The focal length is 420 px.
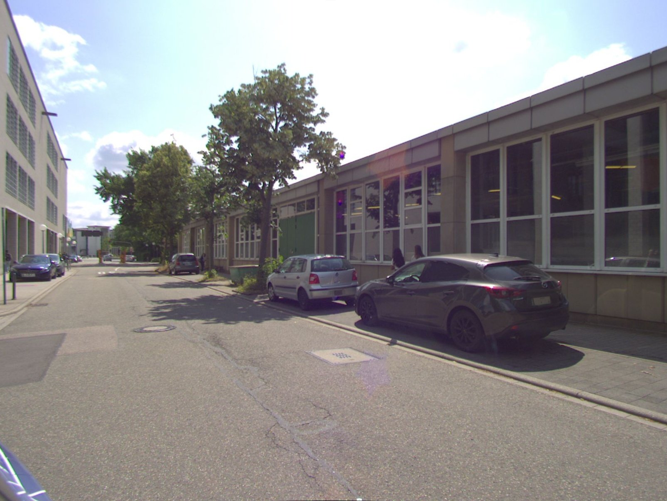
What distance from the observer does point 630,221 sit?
1211 cm

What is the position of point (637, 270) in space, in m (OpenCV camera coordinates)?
(5.66, 0.37, 7.74)

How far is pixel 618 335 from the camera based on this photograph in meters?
7.10

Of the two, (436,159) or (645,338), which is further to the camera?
(436,159)

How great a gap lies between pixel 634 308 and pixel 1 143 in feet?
123

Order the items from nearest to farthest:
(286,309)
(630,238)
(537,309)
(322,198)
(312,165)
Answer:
(537,309) → (630,238) → (286,309) → (312,165) → (322,198)

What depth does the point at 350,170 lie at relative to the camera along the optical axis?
1600 cm

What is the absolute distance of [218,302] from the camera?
13.5 m

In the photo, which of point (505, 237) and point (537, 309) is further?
point (505, 237)

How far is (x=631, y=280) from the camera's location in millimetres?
7903

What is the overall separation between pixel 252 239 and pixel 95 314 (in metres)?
22.6

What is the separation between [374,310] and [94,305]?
8930mm

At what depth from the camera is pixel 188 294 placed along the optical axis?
53.7 feet

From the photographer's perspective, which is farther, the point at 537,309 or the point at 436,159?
the point at 436,159

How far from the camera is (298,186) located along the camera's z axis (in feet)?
65.9

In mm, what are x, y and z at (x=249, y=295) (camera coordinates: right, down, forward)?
(-3077, 1585, 15164)

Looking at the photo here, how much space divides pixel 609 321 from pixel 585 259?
214 cm

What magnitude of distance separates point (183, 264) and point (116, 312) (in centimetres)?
2036

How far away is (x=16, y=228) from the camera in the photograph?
3898 cm

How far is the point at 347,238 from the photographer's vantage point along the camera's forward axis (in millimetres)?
17195

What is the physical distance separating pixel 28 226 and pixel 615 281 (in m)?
52.0

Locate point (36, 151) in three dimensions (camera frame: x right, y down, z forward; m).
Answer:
(-33.00, -10.69, 46.06)

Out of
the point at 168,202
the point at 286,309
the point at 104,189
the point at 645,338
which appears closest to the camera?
the point at 645,338
